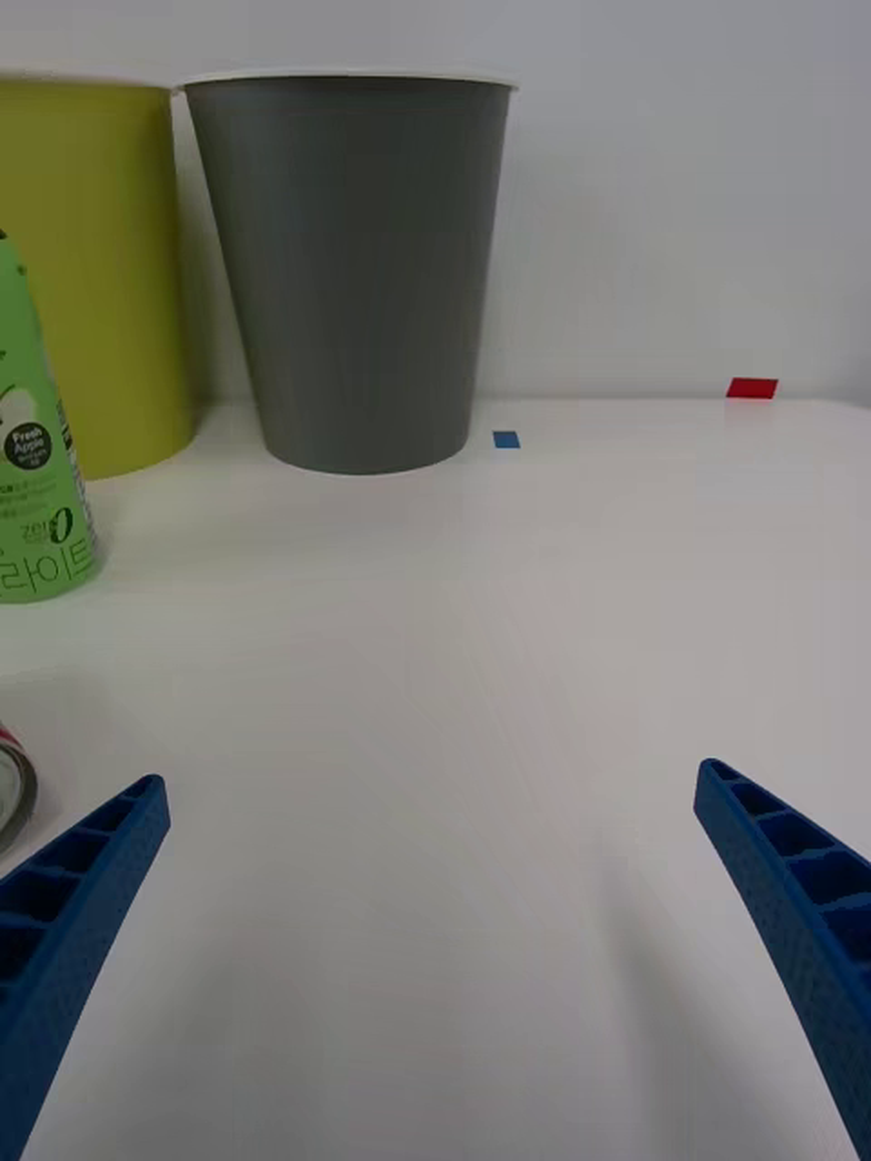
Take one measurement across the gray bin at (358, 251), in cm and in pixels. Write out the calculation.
True size ≈ 22.5 cm
Edges: (343, 472), (348, 77)
Apparent size = √((348 − 343)² + (472 − 77)²) = 395 px
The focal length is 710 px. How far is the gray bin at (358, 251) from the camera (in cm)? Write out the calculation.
Depth = focal length × true size / apparent size = 710 × 22.5 / 395 = 40.4 cm
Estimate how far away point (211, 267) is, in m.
0.561
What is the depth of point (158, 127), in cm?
42.7
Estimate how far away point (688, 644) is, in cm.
32.6
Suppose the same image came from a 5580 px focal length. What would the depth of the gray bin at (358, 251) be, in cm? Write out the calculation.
Depth = focal length × true size / apparent size = 5580 × 22.5 / 395 = 317.8 cm
